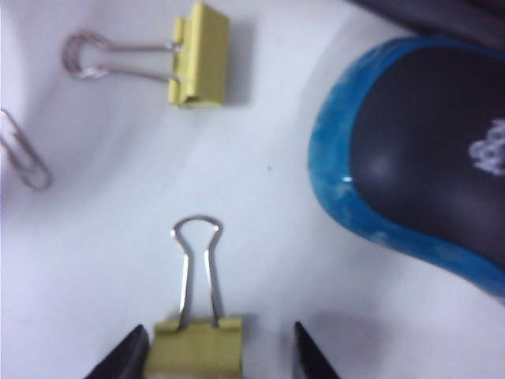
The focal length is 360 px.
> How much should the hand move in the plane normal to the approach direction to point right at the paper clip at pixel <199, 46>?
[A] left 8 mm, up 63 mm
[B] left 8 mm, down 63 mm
A
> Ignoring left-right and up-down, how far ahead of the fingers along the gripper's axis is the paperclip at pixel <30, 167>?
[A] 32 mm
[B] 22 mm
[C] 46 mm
A
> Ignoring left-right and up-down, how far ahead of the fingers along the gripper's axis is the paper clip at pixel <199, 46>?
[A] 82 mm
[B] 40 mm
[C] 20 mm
B
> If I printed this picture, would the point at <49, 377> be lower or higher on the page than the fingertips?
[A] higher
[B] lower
B
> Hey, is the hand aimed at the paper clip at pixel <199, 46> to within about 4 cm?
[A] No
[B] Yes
A
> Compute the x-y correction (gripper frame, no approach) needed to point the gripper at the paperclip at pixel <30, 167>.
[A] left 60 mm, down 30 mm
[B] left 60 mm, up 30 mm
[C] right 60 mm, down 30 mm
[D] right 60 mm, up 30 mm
B
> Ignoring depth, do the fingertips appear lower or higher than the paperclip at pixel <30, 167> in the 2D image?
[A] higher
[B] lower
B
